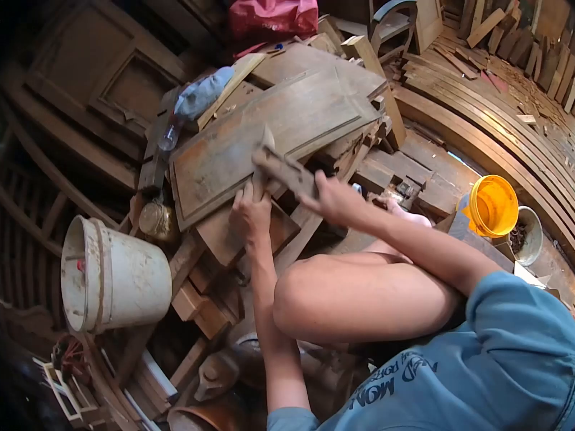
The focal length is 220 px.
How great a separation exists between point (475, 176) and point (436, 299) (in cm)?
123.6

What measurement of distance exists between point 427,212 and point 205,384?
123.2 cm

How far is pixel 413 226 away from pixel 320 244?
2.774ft

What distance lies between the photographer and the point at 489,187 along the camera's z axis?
722 millimetres

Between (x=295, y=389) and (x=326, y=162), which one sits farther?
(x=326, y=162)

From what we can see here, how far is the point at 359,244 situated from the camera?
1.052 meters

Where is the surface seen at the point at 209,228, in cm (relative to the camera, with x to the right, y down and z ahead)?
(-19.3, 3.1, 52.4)

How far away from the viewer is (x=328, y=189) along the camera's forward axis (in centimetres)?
39.7

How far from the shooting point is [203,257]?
65.1cm

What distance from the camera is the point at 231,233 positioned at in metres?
0.502

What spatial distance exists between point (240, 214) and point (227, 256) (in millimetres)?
125

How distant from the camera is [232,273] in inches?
25.73

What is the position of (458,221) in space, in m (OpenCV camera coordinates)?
(0.484, 0.014, 0.494)

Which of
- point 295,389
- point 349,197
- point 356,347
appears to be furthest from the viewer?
point 356,347

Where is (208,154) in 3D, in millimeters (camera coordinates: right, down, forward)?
(-215, -164, 559)

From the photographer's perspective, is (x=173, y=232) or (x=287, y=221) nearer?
(x=287, y=221)

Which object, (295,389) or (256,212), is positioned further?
(256,212)

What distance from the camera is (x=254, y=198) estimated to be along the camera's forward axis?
0.454 metres

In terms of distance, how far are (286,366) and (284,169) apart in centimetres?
37.4

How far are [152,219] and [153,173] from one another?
14.4 cm

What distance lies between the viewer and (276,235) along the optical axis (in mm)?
465

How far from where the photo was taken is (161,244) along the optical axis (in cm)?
71.3

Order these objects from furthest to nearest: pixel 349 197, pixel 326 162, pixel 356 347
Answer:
1. pixel 326 162
2. pixel 356 347
3. pixel 349 197
